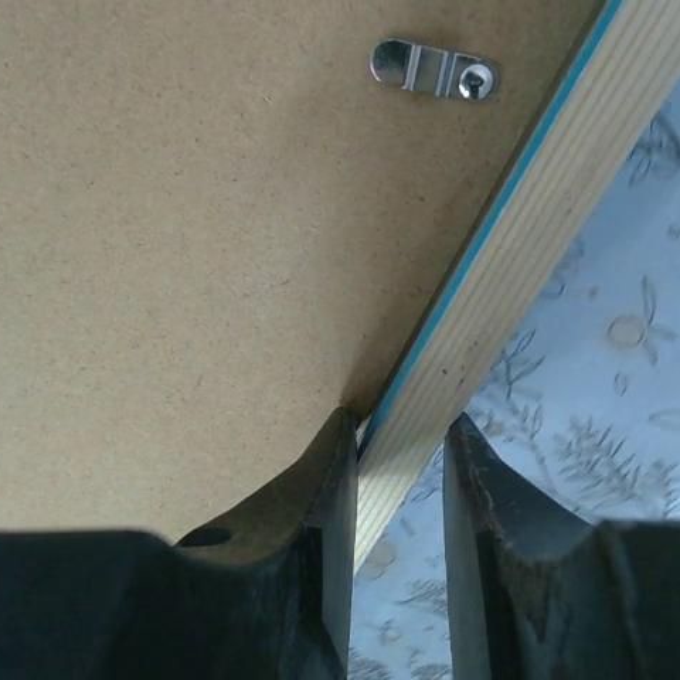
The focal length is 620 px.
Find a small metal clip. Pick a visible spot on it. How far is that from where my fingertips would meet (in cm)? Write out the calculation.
Where the fingertips would meet: at (402, 422), depth ≈ 14.9 cm
Small metal clip: at (414, 67), depth ≈ 10.5 cm
Forward = object depth − fingertip depth = 10.5 − 14.9 = -4.4 cm
Right of the fingertips ≈ 0.2 cm
Down from the fingertips ≈ -6.6 cm
Total distance = √(forward² + right² + down²) = √((-4.4)² + 0.2² + (-6.6)²) = 7.9 cm
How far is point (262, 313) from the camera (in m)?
0.130
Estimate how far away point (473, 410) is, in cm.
15.9
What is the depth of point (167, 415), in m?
0.143
